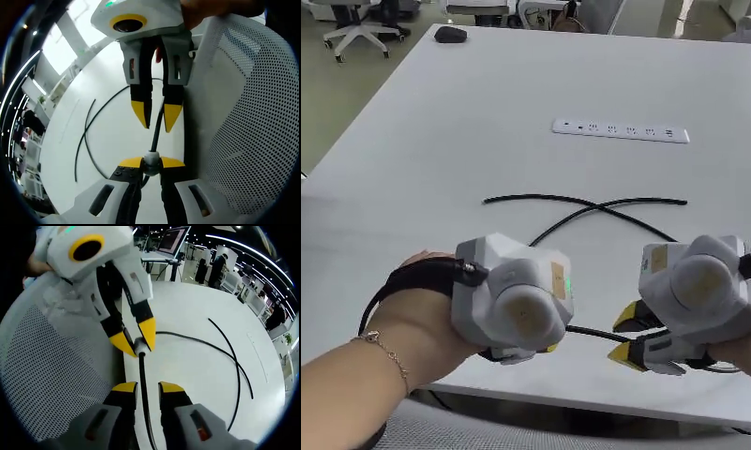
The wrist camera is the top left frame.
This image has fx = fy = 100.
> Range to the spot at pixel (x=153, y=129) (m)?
0.236
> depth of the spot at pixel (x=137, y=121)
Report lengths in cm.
26.4
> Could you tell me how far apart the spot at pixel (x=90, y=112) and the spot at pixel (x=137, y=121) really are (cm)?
24.1
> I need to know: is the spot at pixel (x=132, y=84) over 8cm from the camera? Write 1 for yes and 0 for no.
1
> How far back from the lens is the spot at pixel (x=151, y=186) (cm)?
16.3
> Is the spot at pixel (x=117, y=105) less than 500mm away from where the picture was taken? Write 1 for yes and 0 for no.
1
